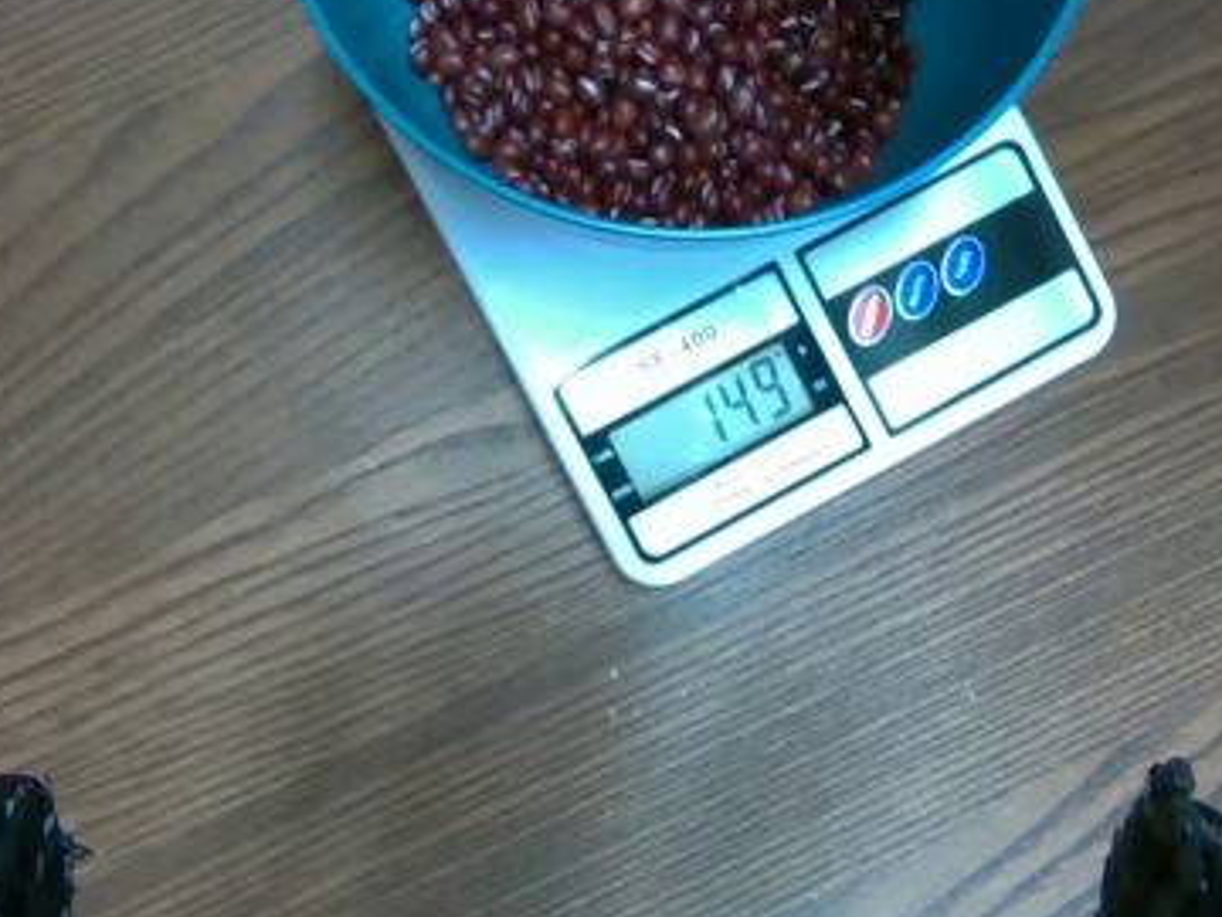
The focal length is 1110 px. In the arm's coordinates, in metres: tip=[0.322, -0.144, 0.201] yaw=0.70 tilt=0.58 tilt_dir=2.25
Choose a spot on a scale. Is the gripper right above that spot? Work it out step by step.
Scale: at (877, 351)
Spot straight below the gripper: (591, 671)
Offset right in the picture: about 0.076 m
Offset up in the picture: about 0.085 m
Picture right, in the arm's axes = (cos(yaw), sin(yaw)) = (cos(0.70), sin(0.70)) = (0.765, 0.644)
Picture up, in the arm's axes = (-sin(yaw), cos(yaw)) = (-0.644, 0.765)
Move = offset right * picture right + offset up * picture up = 0.076 * (0.765, 0.644) + 0.085 * (-0.644, 0.765) = (0.003, 0.114) m
Goal = tip + move = (0.322, -0.144) + (0.003, 0.114) = (0.325, -0.030) m
Distance to move = sqrt(0.003^2 + 0.114^2) = 0.114 m
Lined up (within 0.02 m)? 0.114 >= 0.02, so no
